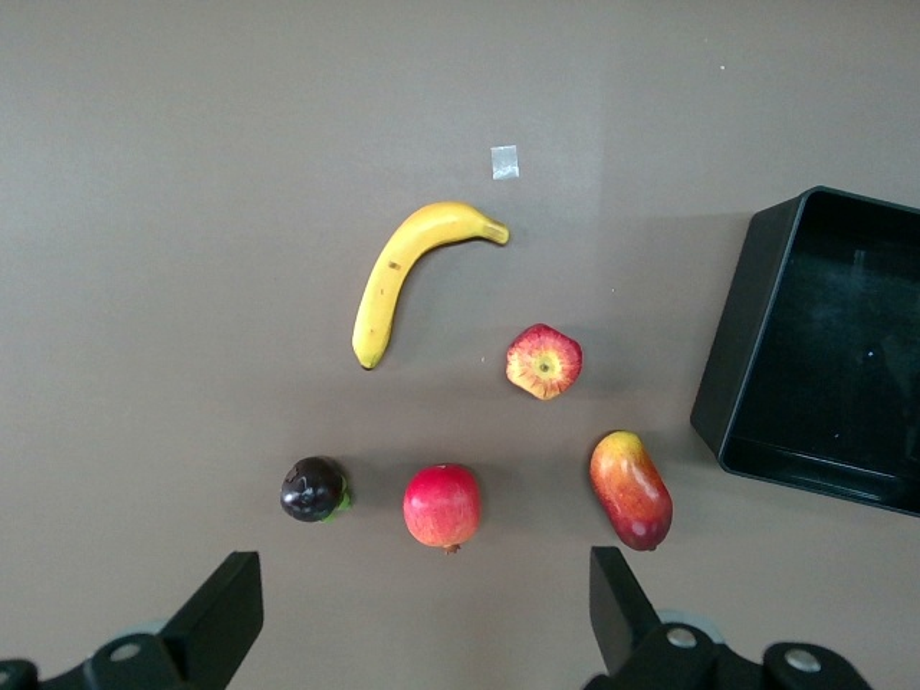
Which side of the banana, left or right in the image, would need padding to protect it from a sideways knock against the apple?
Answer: right
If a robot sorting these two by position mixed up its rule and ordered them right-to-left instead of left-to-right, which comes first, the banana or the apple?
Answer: the apple
